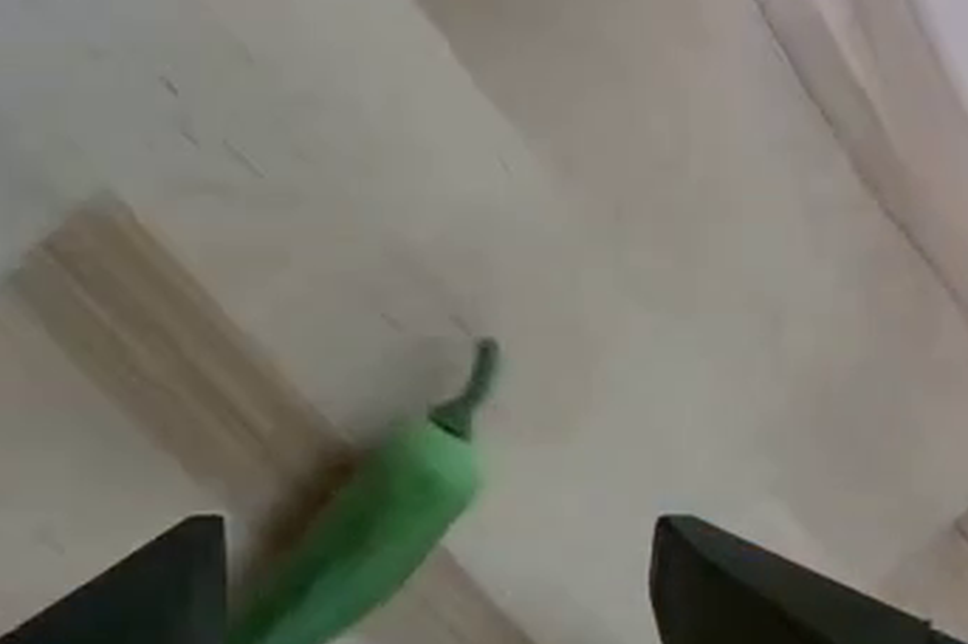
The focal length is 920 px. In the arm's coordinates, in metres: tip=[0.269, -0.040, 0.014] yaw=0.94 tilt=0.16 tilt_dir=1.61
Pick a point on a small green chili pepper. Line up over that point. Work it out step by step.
Small green chili pepper: at (379, 543)
Spot straight below the gripper: (443, 526)
Offset right in the picture ≈ -0.009 m
Offset up in the picture ≈ -0.001 m
Picture right, in the arm's axes = (cos(yaw), sin(yaw)) = (cos(0.94), sin(0.94)) = (0.590, 0.808)
Picture up, in the arm's axes = (-sin(yaw), cos(yaw)) = (-0.808, 0.590)
Move = offset right * picture right + offset up * picture up = -0.009 * (0.590, 0.808) + (-0.001) * (-0.808, 0.590) = (-0.005, -0.008) m
Goal = tip + move = (0.269, -0.040) + (-0.005, -0.008) = (0.264, -0.048) m
Distance to move = sqrt((-0.005)^2 + (-0.008)^2) = 0.009 m
Lined up before moving (within 0.02 m)? 0.009 < 0.02, so yes
